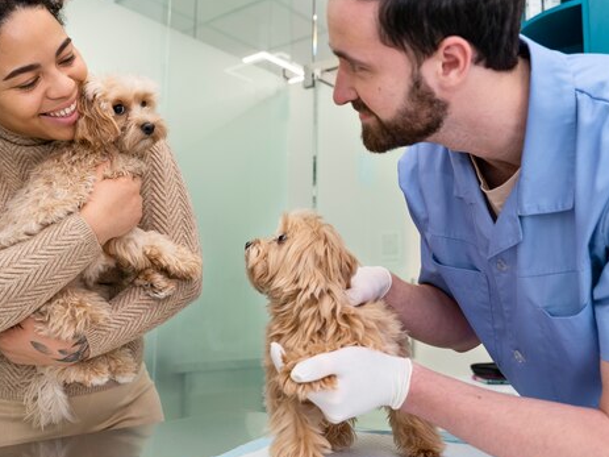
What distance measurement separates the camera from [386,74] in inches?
42.5

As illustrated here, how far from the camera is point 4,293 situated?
3.31ft

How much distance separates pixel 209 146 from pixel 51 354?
7.44ft

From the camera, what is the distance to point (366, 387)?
90cm

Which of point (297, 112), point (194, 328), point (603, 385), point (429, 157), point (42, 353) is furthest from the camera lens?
point (297, 112)

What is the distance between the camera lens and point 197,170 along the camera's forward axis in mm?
3211

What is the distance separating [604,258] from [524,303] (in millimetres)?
164

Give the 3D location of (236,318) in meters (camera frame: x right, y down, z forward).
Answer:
(-0.41, 0.54, 3.47)

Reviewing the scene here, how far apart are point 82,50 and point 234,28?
1.07 metres

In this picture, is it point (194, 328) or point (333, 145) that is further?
point (333, 145)

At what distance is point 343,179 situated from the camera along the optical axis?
14.5 ft

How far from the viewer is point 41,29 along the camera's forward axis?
3.84 ft

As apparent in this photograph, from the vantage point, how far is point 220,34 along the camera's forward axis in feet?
11.3

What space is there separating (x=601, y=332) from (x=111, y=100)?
3.94ft

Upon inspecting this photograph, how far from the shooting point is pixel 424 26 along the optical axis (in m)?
1.04

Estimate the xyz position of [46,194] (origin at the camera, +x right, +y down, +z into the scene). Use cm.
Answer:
(-58, -8, 127)

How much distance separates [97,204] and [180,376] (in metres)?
2.13

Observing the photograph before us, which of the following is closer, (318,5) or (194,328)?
(194,328)

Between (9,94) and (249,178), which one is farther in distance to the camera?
(249,178)

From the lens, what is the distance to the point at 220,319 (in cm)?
337

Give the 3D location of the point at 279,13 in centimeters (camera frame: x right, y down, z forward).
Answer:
(-18, -151, 412)

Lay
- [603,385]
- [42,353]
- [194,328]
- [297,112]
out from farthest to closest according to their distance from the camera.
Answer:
[297,112]
[194,328]
[42,353]
[603,385]

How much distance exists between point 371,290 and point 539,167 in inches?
15.0
